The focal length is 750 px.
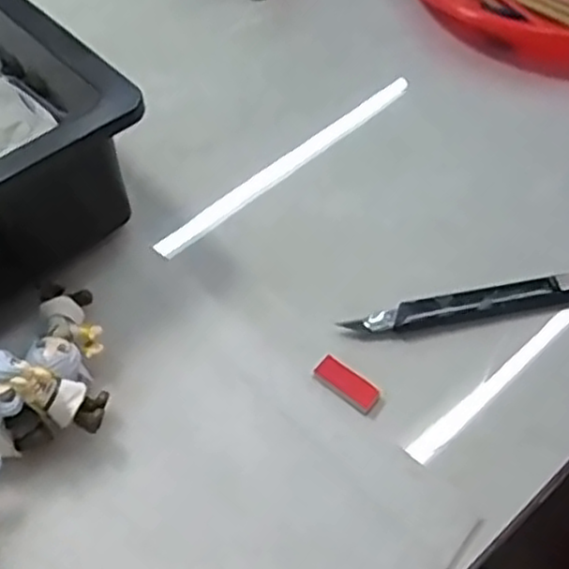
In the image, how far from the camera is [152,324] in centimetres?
40.9

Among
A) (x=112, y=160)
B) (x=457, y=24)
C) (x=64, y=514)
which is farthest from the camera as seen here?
(x=457, y=24)

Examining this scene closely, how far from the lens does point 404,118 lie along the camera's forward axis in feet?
1.534

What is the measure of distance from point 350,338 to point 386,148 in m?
0.141

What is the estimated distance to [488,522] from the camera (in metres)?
0.342

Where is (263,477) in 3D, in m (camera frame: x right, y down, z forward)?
(-0.010, 0.090, 0.349)

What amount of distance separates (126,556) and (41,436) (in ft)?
0.236

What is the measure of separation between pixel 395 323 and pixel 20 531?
0.210 m

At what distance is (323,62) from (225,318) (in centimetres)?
21.8

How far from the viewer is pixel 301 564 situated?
0.321m

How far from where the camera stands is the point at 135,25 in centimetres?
58.2

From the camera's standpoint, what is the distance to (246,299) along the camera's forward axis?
41.6 cm

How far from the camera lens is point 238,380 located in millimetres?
386

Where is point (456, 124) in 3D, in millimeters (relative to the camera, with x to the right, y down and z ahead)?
(107, -100, 473)

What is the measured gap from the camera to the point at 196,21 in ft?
1.854

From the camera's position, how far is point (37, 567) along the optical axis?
0.328m

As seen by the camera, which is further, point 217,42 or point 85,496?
point 217,42

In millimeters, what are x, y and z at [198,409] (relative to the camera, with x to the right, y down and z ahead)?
(-44, 63, 378)

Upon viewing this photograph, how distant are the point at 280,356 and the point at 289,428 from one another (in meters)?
0.043

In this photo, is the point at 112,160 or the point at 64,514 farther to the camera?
the point at 112,160

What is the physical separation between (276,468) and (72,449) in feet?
0.327

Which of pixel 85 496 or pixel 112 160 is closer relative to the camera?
pixel 85 496

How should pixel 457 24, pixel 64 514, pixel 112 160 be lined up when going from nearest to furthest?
pixel 64 514, pixel 112 160, pixel 457 24
